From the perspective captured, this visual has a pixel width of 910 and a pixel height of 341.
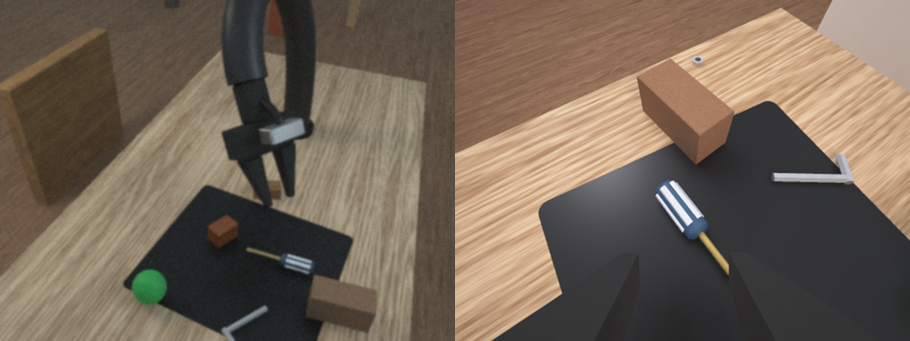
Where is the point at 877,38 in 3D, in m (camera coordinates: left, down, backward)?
(-0.367, -0.249, -0.461)

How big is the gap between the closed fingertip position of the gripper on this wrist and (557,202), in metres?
0.175

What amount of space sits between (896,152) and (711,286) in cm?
24.6

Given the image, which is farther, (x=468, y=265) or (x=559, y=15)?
(x=559, y=15)

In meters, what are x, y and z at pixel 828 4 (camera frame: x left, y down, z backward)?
(-1.024, -1.164, -1.713)

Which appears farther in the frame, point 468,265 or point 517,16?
point 517,16

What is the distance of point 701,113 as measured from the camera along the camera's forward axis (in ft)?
0.724

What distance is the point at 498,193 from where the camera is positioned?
23.7 centimetres

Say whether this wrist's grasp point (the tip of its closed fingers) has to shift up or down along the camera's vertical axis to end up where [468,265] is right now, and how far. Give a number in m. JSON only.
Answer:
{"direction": "down", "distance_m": 0.037}

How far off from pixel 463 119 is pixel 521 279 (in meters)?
1.401

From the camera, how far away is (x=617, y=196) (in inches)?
9.33

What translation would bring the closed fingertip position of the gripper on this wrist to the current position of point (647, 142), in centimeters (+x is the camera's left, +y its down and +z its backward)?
(3.9, -7.3, -16.1)

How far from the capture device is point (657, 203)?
23.4cm

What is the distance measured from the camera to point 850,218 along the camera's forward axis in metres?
0.230

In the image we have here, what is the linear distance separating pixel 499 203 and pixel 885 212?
0.368 metres

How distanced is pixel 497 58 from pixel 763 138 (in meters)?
1.717

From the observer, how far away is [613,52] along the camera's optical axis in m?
1.441

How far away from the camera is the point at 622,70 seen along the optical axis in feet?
4.499

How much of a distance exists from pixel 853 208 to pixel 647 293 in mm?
206

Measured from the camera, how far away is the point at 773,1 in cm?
171.9

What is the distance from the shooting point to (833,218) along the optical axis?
0.230 meters

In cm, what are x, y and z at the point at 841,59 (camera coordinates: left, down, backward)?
(-21.8, -15.2, -33.6)

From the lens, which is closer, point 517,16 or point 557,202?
point 557,202

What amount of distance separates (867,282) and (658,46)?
155.0 cm

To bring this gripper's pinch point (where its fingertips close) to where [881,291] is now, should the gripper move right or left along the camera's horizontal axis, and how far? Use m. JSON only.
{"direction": "right", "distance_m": 0.164}
